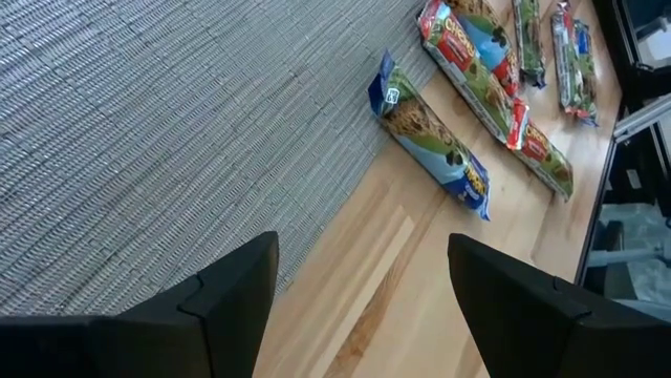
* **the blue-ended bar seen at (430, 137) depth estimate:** 7.9 in
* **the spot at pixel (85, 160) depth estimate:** 4.5 in
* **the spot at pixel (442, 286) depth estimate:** 8.9 in
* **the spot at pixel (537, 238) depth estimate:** 12.5 in
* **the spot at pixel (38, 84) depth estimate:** 4.3 in
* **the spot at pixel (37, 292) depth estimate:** 4.1 in
